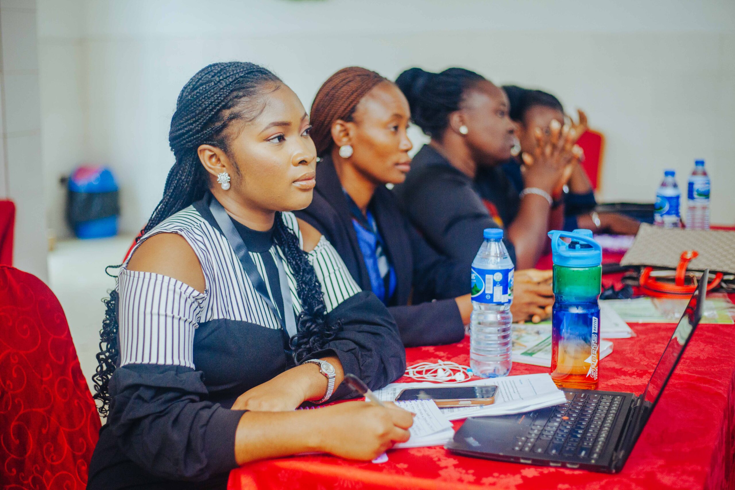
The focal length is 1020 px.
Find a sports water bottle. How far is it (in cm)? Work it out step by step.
Position in the image: (575, 309)
Endpoints: (575, 230), (575, 386)
Size in pixels = 386 - 230 = 156 px
True size ≈ 23.3 cm
Distance = focal length × true size / size in pixels = 1020 × 23.3 / 156 = 152.3 cm
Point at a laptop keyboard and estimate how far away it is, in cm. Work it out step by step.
Position in the image: (573, 427)
Endpoints: (516, 450), (622, 402)
Size in pixels = √((622 - 516)² + (450 - 402)²) = 116 px
True size ≈ 15.6 cm
Distance = focal length × true size / size in pixels = 1020 × 15.6 / 116 = 137.2 cm
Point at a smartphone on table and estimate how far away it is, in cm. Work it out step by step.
Position in the image: (452, 395)
Endpoints: (398, 395), (495, 395)
Size in pixels = 495 - 398 = 97 px
True size ≈ 14.1 cm
Distance = focal length × true size / size in pixels = 1020 × 14.1 / 97 = 148.3 cm
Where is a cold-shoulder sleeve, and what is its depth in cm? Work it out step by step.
Position in the image: (166, 383)
Endpoints: (141, 272), (187, 479)
Size in pixels = √((187 - 141)² + (479 - 272)²) = 212 px
True size ≈ 28.7 cm
Distance = focal length × true size / size in pixels = 1020 × 28.7 / 212 = 138.1 cm
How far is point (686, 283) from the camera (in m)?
2.14
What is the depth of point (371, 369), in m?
1.56
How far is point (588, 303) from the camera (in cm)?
151.2
